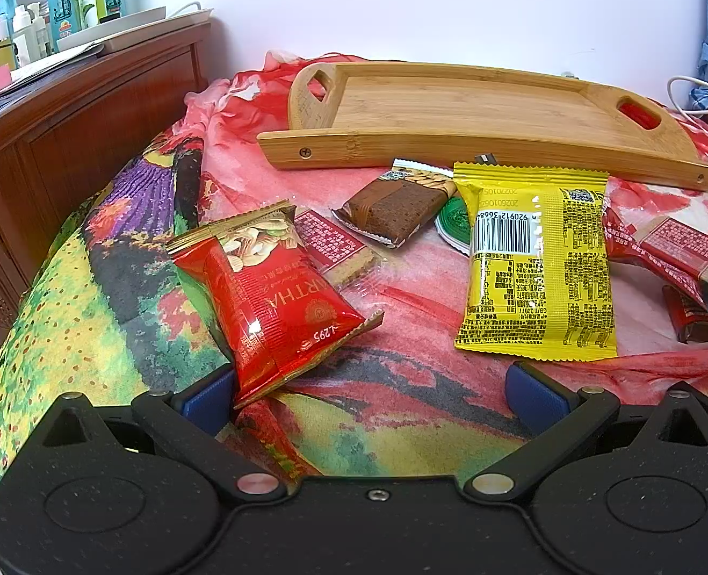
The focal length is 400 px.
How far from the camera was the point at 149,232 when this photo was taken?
0.24m

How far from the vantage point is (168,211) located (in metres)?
0.25

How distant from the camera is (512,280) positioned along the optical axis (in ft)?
0.51

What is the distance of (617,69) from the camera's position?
55.8 cm

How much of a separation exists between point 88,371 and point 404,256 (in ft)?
0.55

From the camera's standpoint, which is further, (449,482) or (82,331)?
(82,331)

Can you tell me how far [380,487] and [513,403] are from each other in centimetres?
8.5

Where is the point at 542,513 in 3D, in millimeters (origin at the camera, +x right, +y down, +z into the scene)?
(28, 35, 50)

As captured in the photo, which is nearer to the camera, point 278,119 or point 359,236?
point 359,236

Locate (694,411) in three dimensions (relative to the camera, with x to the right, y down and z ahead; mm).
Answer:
(80, 31, 66)

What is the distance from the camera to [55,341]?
0.18 metres

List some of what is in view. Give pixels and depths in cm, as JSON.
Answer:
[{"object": "empty bamboo tray", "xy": [467, 109], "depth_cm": 33.0}, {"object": "wooden dresser", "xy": [58, 147], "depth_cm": 27.0}, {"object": "yellow packet", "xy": [536, 265], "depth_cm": 15.5}, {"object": "red nut bag", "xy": [268, 297], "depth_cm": 14.4}]

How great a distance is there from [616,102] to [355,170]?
0.34m

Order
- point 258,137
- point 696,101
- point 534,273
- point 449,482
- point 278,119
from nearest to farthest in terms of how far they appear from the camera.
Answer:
point 449,482 < point 534,273 < point 258,137 < point 278,119 < point 696,101

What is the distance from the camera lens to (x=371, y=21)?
0.57m

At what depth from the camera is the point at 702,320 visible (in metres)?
0.14

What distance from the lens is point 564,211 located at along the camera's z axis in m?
0.15

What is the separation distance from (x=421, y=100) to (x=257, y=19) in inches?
16.99
